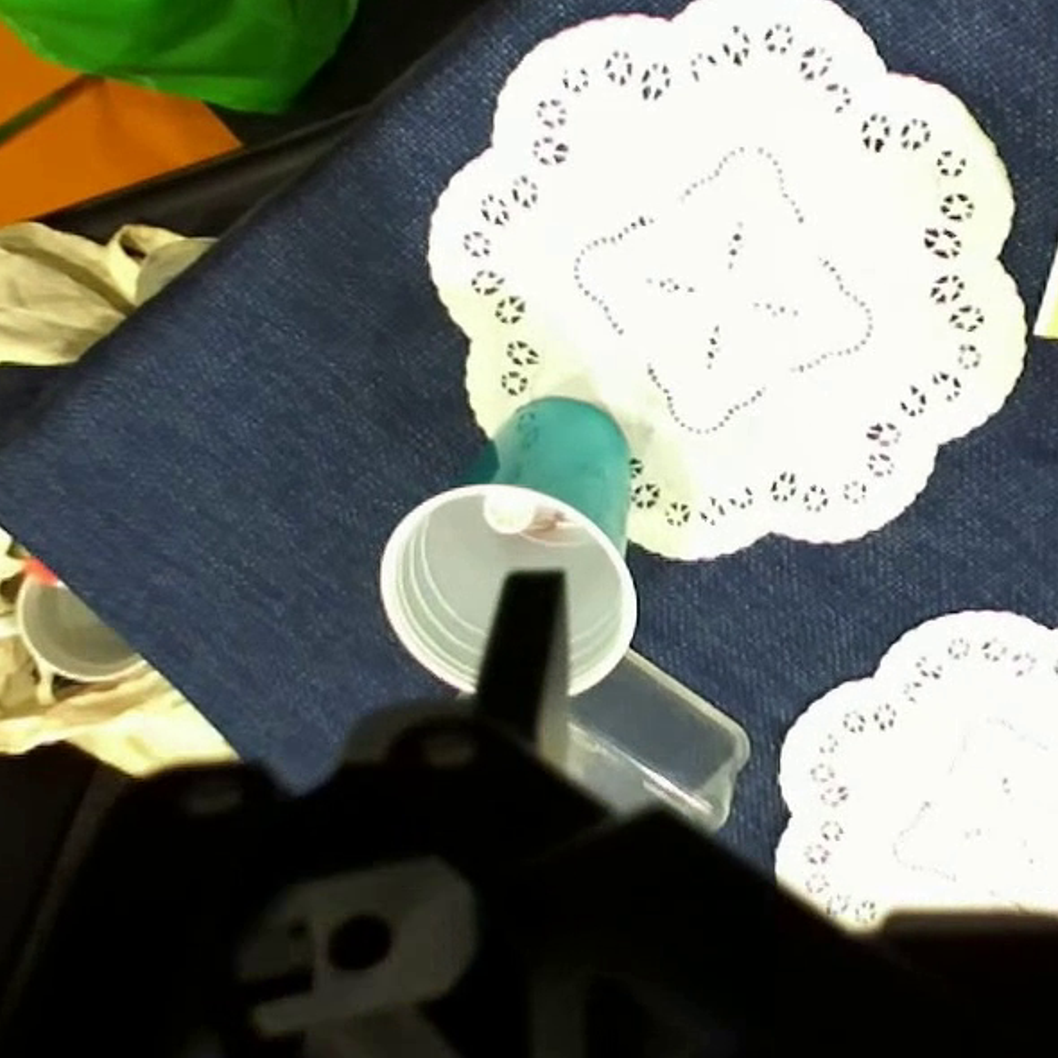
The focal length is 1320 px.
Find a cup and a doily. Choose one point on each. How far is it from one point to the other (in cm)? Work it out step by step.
Cup: pixel (537, 511), depth ≈ 50.0 cm
Doily: pixel (719, 230), depth ≈ 54.4 cm
Gap in the image plane ≈ 13.5 cm
Depth gap = 54.4 − 50.0 = 4.4 cm
Total distance = √(gap in the image plane² + depth gap²) = √(13.5² + 4.4²) = 14.2 cm
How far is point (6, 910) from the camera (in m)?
0.88
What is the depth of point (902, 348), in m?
0.56
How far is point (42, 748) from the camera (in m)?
0.94
